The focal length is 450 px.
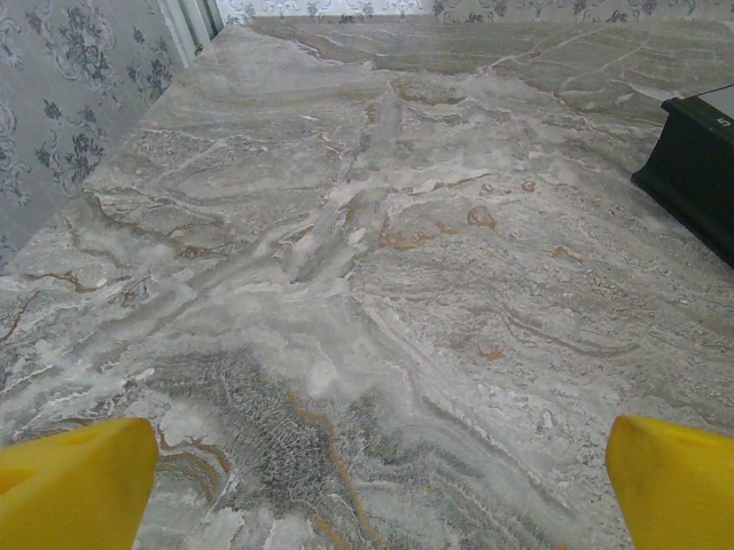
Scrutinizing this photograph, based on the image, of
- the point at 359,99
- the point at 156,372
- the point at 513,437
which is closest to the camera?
the point at 513,437

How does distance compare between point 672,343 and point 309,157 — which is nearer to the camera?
point 672,343

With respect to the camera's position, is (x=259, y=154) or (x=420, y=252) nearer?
(x=420, y=252)

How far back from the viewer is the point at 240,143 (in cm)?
27.9

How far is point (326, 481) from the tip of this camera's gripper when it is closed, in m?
0.068

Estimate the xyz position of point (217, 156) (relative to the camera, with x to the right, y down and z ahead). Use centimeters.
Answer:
(-9.4, -7.3, 27.3)

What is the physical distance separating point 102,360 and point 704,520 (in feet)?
0.665

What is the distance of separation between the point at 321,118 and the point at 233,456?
211 millimetres

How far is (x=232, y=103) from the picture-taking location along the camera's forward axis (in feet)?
1.019

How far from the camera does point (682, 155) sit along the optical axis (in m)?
0.198

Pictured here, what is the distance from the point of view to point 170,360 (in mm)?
184

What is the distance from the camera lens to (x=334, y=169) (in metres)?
0.254

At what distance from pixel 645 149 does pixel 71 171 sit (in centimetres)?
37.7

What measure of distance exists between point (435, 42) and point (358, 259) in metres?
0.222

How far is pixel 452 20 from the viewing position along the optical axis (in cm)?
38.8

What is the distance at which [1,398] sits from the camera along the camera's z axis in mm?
180

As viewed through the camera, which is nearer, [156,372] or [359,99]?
[156,372]

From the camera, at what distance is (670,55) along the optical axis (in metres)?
0.300

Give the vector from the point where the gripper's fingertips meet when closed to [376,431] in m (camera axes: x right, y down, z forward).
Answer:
(0.000, 0.020, 0.065)

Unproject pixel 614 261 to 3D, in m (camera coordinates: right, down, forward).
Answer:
(0.105, -0.006, 0.195)

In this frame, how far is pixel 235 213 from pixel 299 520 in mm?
155

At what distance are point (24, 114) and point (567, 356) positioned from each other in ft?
1.155

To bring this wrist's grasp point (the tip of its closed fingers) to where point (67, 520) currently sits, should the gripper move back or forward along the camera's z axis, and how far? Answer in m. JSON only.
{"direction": "back", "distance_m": 0.023}

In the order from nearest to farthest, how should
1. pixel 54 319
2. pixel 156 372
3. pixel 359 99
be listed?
pixel 156 372, pixel 54 319, pixel 359 99

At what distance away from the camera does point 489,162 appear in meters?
0.245

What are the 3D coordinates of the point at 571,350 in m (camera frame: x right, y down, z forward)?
(0.076, 0.028, 0.171)

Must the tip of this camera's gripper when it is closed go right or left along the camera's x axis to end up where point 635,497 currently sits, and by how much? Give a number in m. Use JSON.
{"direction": "right", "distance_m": 0.049}
